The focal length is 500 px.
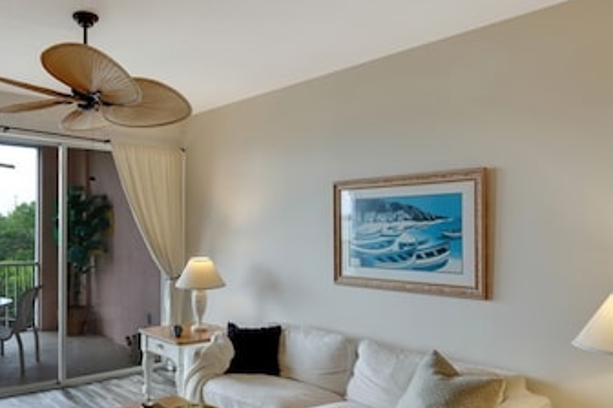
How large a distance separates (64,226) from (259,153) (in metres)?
1.94

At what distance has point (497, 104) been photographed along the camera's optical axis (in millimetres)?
3111

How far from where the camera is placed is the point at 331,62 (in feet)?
12.2

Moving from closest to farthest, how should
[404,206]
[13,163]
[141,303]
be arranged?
1. [404,206]
2. [13,163]
3. [141,303]

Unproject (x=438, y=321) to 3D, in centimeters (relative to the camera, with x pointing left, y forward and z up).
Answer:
(-78, 326, -73)

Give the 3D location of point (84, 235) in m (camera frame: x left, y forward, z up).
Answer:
(2.16, 4.58, -0.31)

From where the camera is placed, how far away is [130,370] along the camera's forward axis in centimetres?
479

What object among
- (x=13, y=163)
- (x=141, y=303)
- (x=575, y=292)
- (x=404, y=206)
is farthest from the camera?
(x=141, y=303)

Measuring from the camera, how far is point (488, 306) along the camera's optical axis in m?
3.07

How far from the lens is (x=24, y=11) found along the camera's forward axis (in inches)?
99.4

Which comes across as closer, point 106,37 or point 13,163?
point 106,37

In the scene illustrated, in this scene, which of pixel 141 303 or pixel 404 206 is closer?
pixel 404 206

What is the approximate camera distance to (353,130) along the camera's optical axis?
148 inches

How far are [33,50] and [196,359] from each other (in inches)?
94.2

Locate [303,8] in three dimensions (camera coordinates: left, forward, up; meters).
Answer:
(0.04, 2.78, 1.04)

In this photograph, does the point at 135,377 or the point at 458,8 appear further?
the point at 135,377

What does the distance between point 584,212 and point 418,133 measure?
3.38 feet

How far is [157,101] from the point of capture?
2385 mm

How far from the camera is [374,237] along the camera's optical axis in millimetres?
3545

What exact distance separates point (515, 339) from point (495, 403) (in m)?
0.51

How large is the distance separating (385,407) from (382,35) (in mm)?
2209

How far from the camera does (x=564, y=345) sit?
2.82 meters

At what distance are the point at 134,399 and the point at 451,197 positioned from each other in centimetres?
298
